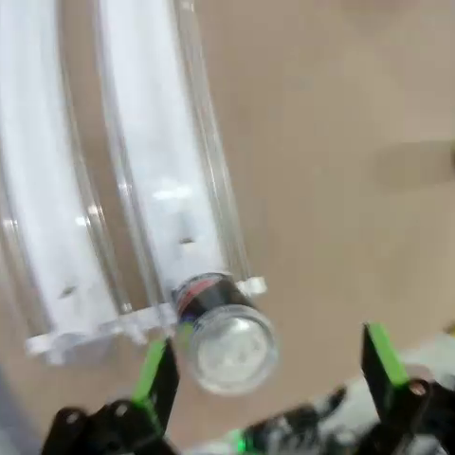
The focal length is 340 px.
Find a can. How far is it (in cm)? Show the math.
Position in the image: (228, 338)
Endpoints: (185, 348), (265, 317)
Span in pixels = sqrt((265 - 185)^2 + (348 - 317)^2) = 86 px
Real span: about 4.9 cm
Depth = focal length * real span / span in pixels = 340 * 4.9 / 86 = 19.4 cm
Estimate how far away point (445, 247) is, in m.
0.437
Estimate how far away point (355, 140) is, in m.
0.366
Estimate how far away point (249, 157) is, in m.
0.331
